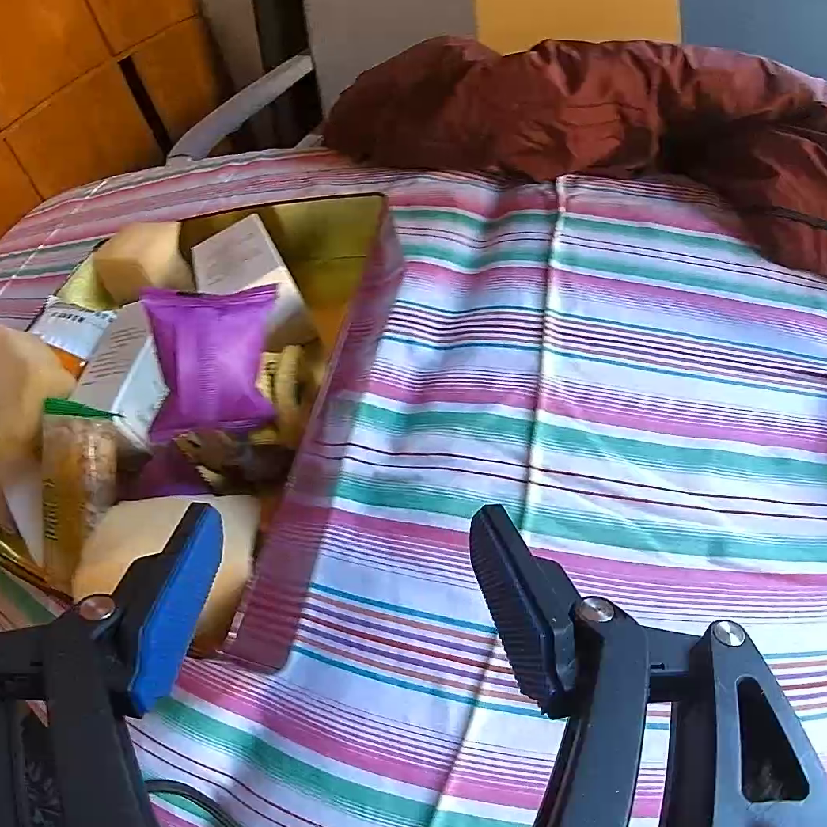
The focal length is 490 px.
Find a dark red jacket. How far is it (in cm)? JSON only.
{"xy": [665, 101], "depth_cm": 26.0}
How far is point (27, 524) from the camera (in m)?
0.224
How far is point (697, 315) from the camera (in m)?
0.227
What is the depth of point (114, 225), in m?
0.515
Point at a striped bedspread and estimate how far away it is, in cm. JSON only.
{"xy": [586, 354], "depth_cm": 23.2}
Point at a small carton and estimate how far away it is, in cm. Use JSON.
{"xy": [124, 383], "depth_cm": 22.5}
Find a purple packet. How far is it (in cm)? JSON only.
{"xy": [208, 340], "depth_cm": 17.4}
